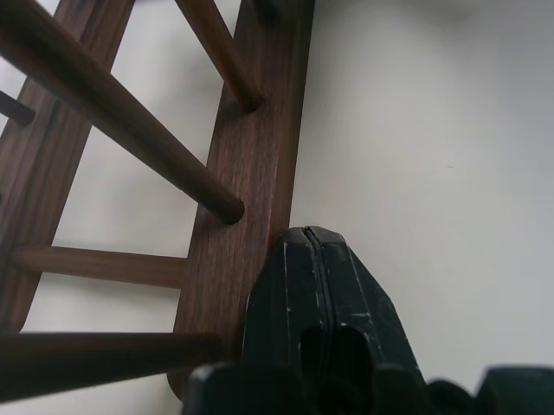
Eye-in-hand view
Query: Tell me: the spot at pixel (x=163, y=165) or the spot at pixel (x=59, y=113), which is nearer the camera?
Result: the spot at pixel (x=163, y=165)
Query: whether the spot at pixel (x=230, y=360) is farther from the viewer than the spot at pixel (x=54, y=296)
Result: no
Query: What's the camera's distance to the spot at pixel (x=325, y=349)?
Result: about 0.061 metres
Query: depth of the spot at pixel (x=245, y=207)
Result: about 0.096 metres
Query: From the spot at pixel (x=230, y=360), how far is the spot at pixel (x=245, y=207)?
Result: about 0.040 metres
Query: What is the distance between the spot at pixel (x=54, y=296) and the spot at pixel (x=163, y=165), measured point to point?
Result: about 0.103 metres
